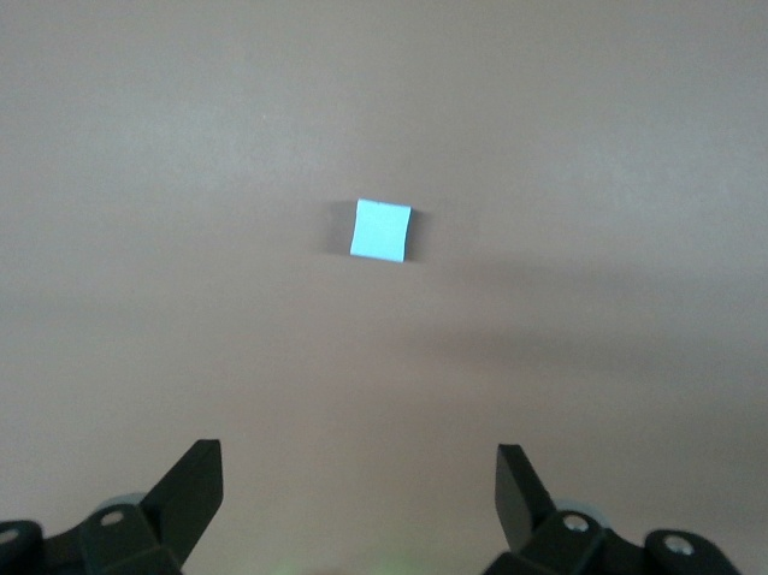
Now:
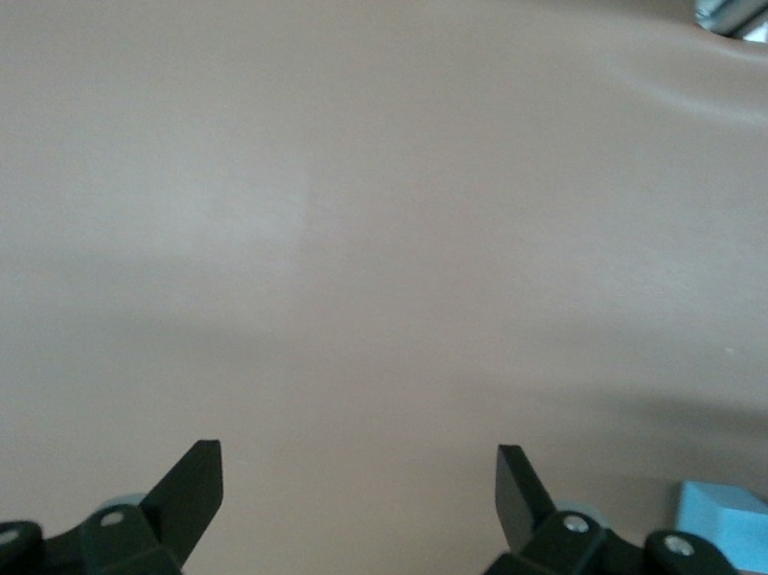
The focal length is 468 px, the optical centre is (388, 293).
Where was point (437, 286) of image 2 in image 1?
[589, 192]
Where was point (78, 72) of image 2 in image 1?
out of view
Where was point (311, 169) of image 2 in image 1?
[468, 83]
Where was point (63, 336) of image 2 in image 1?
[226, 265]
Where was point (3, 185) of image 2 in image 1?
[147, 116]
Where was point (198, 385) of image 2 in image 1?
[366, 301]
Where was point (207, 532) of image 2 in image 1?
[382, 432]
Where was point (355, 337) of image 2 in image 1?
[515, 244]
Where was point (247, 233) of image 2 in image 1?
[408, 152]
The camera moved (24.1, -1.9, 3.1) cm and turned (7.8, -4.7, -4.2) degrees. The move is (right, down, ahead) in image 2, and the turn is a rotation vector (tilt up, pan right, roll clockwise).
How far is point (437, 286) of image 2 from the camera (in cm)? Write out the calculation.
In image 1: (589, 192)
Lens distortion: small
Without the rotation = (589, 192) rotated by (-7.8, 4.7, 4.2) degrees = (637, 271)
Parallax in x = 637 - 437 = 200 px
Pixels from centre = 637 - 388 = 249 px
Depth = (focal length × move right - pixels from centre × move ahead) / parallax = (468 × 24.1 - 249 × 3.1) / 200 = (11278.8 - 771.9) / 200 = 10506.9 / 200 = 52.5 cm
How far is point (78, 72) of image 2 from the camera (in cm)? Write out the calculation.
In image 1: out of view, so can't triangulate
Depth by eye ≈ 54.5 cm
